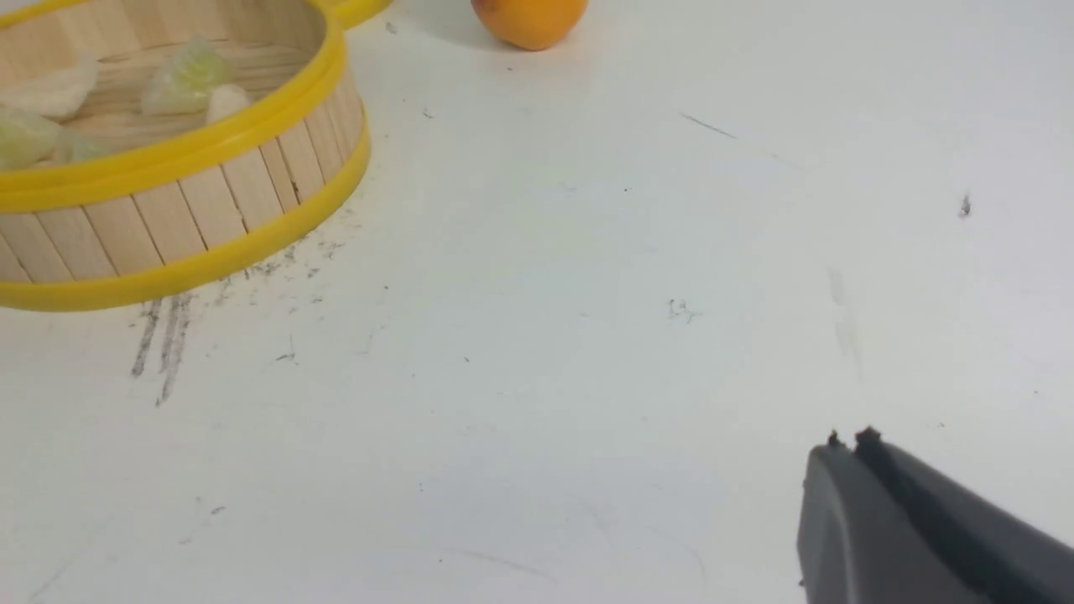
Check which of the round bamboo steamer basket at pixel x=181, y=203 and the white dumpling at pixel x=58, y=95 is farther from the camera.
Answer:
The white dumpling
